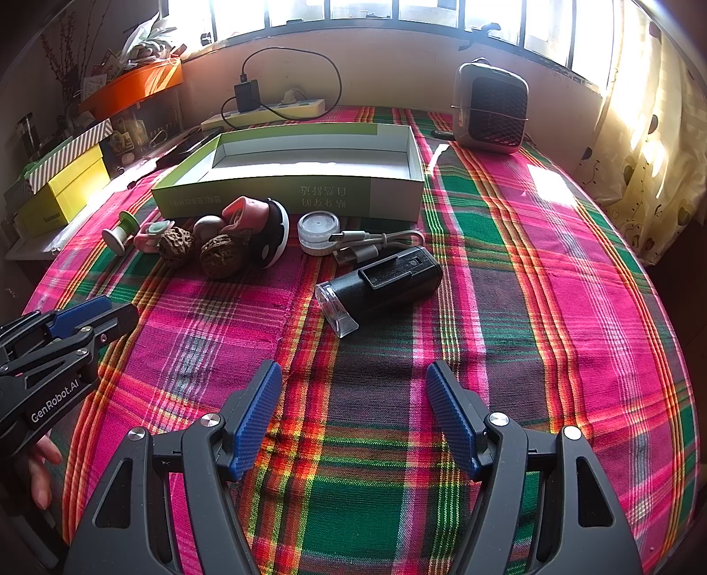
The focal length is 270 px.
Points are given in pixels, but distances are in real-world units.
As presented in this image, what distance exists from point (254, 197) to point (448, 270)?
0.506 ft

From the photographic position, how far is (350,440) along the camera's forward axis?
0.344 ft

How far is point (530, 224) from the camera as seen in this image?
205mm

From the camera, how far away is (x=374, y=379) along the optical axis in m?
0.123

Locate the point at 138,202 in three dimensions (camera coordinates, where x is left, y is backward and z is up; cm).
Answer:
(27.7, -25.7, 12.2)

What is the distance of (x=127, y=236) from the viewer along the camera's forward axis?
0.191 m

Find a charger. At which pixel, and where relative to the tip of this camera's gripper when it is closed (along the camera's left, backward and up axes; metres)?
(247, 97), offset (0.208, -0.275, 0.434)

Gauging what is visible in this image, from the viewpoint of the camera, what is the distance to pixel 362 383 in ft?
0.400

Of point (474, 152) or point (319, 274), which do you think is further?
point (474, 152)

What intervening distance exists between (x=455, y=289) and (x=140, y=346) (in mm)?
201

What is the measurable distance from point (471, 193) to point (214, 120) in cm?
51.1

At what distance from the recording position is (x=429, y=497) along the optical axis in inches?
3.42

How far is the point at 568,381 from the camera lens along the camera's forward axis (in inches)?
4.48

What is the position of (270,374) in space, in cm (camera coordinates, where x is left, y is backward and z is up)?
(3.3, -10.2, -3.1)

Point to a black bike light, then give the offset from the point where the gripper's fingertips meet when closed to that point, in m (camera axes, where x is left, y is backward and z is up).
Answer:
(379, 285), offset (-0.012, -0.001, 0.042)

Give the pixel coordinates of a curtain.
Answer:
(640,132)

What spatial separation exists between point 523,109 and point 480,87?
75 mm

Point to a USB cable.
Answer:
(376, 243)

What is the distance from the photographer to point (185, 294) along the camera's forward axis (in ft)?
0.517

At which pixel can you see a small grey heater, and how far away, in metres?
(493, 108), 0.265 metres

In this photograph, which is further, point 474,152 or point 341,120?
point 341,120

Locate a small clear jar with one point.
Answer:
(317, 232)
